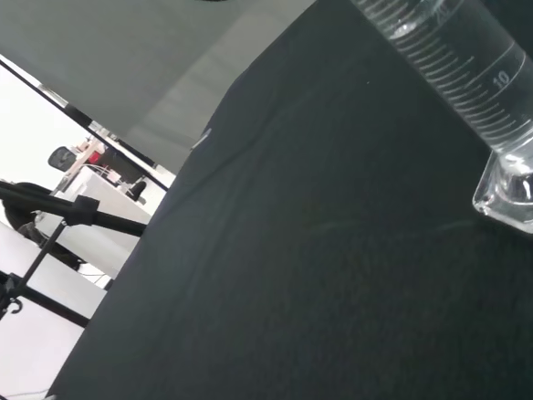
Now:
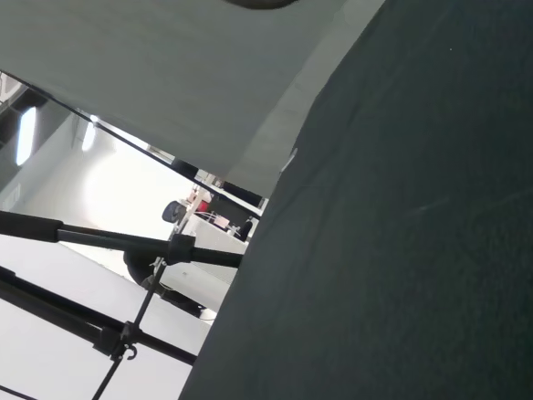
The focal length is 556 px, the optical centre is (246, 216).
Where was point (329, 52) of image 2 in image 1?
[247, 30]
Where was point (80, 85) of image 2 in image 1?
out of view
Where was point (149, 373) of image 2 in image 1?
[18, 322]
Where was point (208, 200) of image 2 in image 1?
[101, 151]
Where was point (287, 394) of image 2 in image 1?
[190, 369]
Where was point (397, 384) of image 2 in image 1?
[292, 374]
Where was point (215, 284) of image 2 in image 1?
[100, 240]
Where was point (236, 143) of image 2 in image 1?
[141, 102]
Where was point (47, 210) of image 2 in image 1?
out of view
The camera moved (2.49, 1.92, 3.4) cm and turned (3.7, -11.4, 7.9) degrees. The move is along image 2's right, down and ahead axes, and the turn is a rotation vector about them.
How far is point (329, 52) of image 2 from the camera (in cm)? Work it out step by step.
Match in image 1: (247, 30)
Lens distortion: small
Without the rotation = (247, 30) rotated by (-3.7, 11.4, -7.9) degrees = (334, 61)
Parallax in y = 61 − 52 = 9 px, too small to triangulate
Depth by eye ≈ 173.7 cm
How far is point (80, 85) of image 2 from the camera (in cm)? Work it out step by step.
Match in image 1: out of view, so can't triangulate
Depth by eye ≈ 217.0 cm
